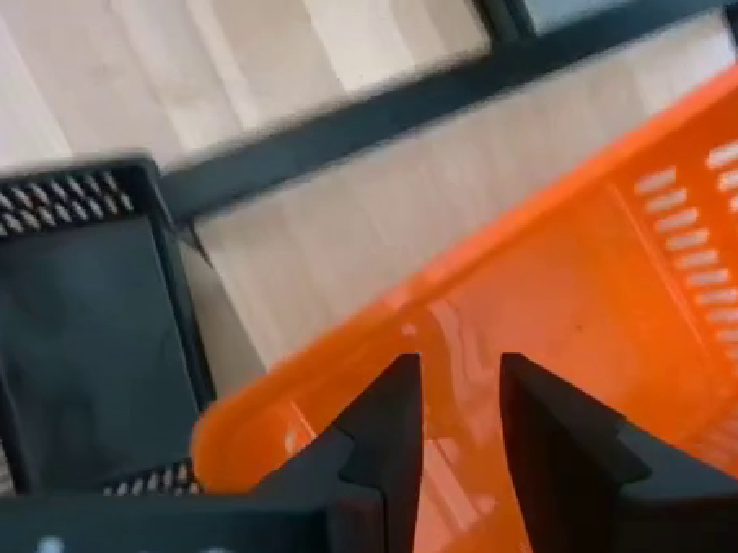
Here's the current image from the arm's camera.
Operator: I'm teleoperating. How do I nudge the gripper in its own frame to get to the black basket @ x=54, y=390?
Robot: left by 18.5 centimeters, then down by 7.7 centimeters, then forward by 12.5 centimeters
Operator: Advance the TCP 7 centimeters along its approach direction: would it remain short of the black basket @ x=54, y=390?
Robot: yes
